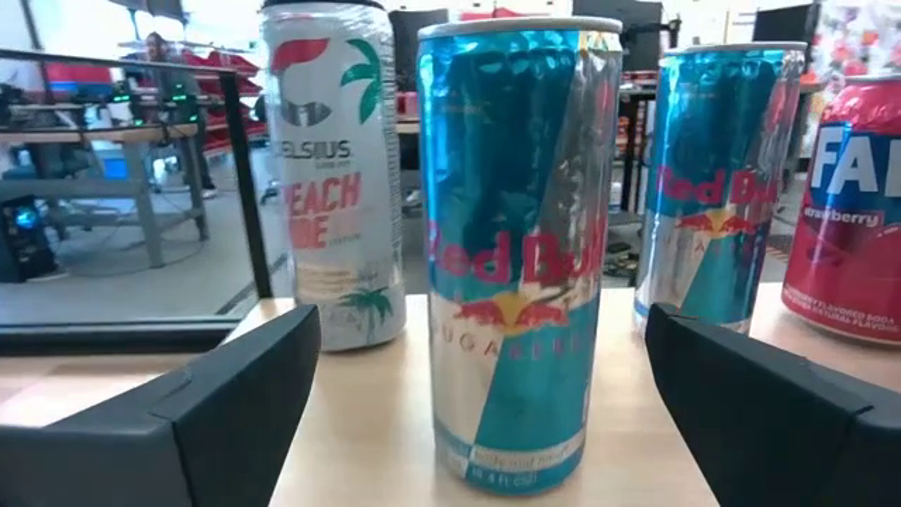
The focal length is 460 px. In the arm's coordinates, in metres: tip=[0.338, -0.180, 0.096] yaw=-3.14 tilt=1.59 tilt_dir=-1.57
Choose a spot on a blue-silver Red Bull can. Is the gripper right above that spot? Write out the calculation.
Blue-silver Red Bull can: pixel (514, 247)
Going straight down, the gripper lands: below the picture
Gap right in the picture: about 0.006 m
Gap up in the picture: about 0.009 m
Picture right, in the arm's axes = (cos(yaw), sin(yaw)) = (cos(-3.14), sin(-3.14)) = (-1.000, -0.002)
Picture up, in the arm's axes = (-sin(yaw), cos(yaw)) = (0.002, -1.000)
Move = gap right * picture right + gap up * picture up = 0.006 * (-1.000, -0.002) + 0.009 * (0.002, -1.000) = (-0.006, -0.009) m
New position = tip + move = (0.338, -0.180) + (-0.006, -0.009) = (0.332, -0.189) m
Length of the move = sqrt((-0.006)^2 + (-0.009)^2) = 0.011 m
Lined up (within 0.02 m)? 0.011 < 0.02, so yes
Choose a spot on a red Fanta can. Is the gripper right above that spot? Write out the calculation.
Red Fanta can: pixel (845, 211)
Going straight down, the gripper lands: below the picture
Gap right in the picture: about 0.170 m
Gap up in the picture: about 0.104 m
Picture right, in the arm's axes = (cos(yaw), sin(yaw)) = (cos(-3.14), sin(-3.14)) = (-1.000, -0.002)
Picture up, in the arm's axes = (-sin(yaw), cos(yaw)) = (0.002, -1.000)
Move = gap right * picture right + gap up * picture up = 0.170 * (-1.000, -0.002) + 0.104 * (0.002, -1.000) = (-0.170, -0.104) m
New position = tip + move = (0.338, -0.180) + (-0.170, -0.104) = (0.168, -0.284) m
Length of the move = sqrt((-0.170)^2 + (-0.104)^2) = 0.199 m
Lined up (within 0.02 m)? 0.199 >= 0.02, so no
